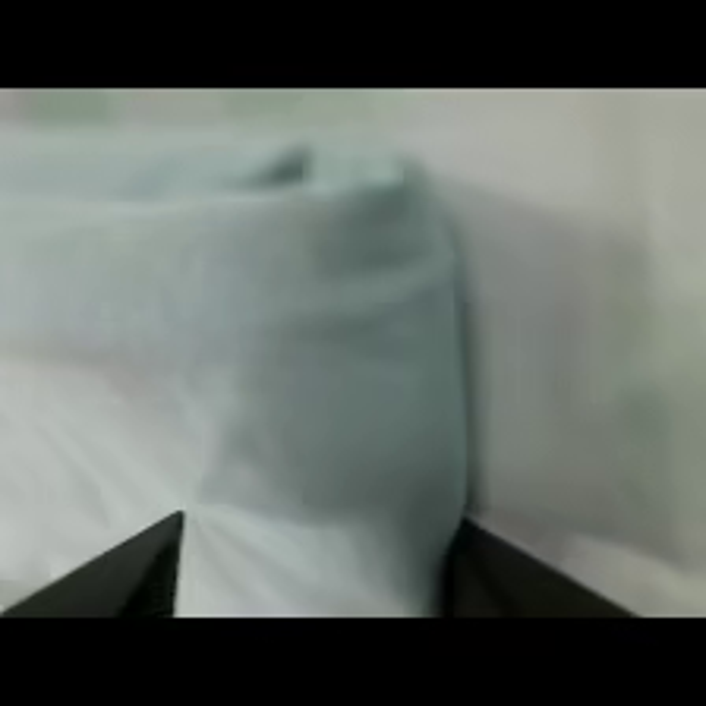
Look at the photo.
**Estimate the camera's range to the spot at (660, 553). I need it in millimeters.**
122 millimeters

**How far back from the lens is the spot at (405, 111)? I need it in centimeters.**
11.8 centimeters

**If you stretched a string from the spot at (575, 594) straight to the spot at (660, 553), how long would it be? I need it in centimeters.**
2.2 centimeters

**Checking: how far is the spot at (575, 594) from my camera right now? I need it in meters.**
0.140 meters

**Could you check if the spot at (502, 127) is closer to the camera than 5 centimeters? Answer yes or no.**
no

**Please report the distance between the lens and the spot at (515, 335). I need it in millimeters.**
123 millimeters

